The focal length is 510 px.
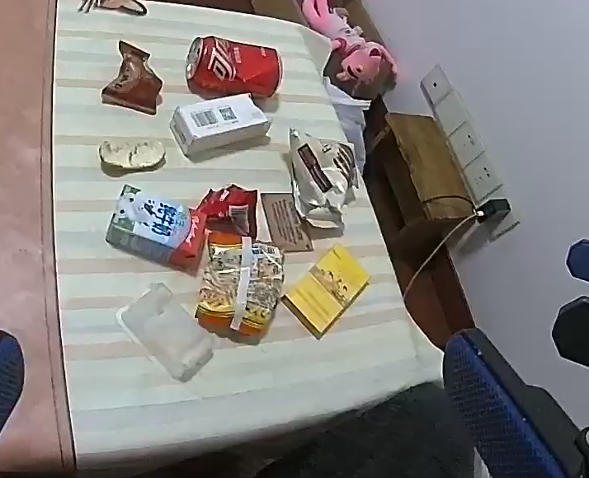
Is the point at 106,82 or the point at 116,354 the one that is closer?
the point at 116,354

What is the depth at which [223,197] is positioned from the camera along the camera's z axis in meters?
0.505

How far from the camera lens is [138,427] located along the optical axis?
404 mm

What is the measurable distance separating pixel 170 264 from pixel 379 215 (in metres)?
0.853

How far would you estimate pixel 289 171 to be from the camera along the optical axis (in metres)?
0.607

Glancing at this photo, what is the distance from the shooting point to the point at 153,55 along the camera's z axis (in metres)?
0.595

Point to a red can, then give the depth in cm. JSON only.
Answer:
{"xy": [233, 67], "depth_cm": 57.5}

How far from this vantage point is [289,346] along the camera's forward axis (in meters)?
0.505

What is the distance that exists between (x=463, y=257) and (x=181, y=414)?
36.14 inches

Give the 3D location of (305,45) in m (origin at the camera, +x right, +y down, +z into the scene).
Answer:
(0.022, -0.295, 0.739)

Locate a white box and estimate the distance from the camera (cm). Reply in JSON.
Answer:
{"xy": [221, 123], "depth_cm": 54.9}

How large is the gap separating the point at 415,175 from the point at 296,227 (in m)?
0.582

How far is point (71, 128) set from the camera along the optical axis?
498mm

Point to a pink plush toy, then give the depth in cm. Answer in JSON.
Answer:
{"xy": [332, 14], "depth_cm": 127.3}

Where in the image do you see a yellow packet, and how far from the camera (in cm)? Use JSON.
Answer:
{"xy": [326, 290], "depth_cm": 53.9}

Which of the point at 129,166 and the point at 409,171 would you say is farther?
the point at 409,171

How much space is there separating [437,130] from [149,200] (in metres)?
0.890

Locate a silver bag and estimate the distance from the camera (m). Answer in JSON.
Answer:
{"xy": [322, 176], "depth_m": 0.573}

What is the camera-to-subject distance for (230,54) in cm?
57.8

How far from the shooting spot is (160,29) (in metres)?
0.621

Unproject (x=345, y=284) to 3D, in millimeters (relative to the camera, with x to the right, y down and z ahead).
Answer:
(56, 50, 553)

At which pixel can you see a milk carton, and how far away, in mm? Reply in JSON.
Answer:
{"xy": [151, 234], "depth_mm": 454}
